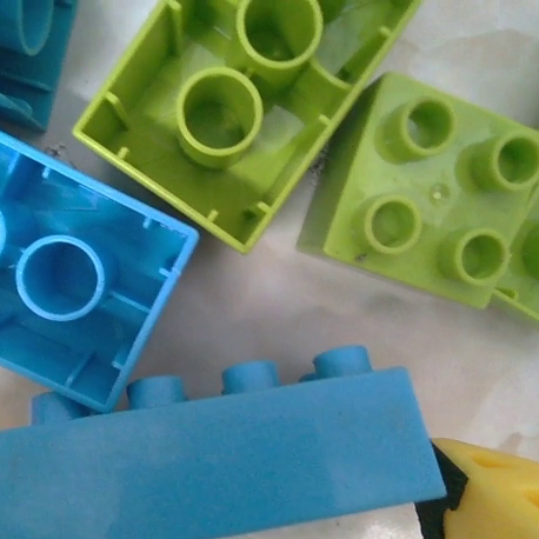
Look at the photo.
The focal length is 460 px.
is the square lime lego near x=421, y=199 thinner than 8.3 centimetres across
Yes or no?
Yes.
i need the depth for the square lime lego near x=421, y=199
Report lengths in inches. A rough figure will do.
About 3 inches.
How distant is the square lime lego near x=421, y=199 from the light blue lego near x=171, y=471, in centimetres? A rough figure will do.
About 6 centimetres.
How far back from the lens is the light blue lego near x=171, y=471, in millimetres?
About 67 millimetres.
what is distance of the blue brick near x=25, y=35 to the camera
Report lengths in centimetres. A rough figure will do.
About 7 centimetres.
